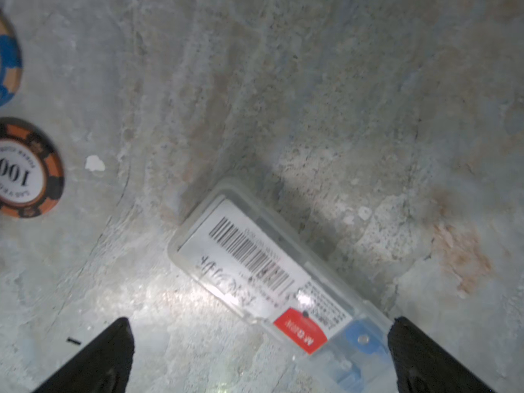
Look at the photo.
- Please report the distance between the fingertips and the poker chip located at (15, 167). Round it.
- 0.12m
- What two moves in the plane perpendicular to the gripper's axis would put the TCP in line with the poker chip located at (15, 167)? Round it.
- left: 0.11m, then up: 0.04m
